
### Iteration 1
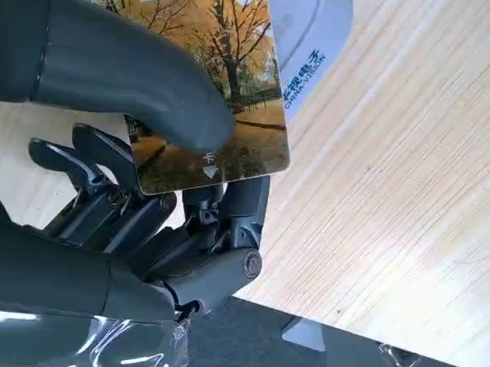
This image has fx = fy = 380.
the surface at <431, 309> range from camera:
12.7 inches

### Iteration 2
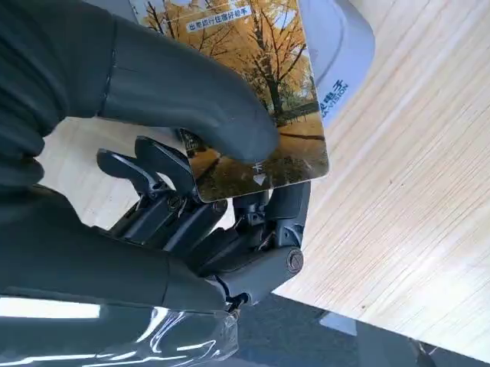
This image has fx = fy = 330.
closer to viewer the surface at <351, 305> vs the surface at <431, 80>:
The surface at <431, 80>
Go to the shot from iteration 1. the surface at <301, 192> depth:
8.2 inches
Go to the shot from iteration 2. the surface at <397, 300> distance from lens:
10.9 inches
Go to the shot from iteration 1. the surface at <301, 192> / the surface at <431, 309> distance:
7.8 inches
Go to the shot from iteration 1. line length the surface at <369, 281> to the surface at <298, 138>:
5.7 inches
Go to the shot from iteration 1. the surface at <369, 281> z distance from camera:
10.9 inches
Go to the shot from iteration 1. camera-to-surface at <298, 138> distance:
7.4 inches
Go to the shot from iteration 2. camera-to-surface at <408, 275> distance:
10.2 inches
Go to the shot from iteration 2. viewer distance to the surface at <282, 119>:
4.6 inches
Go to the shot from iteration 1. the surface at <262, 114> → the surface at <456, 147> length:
6.1 inches
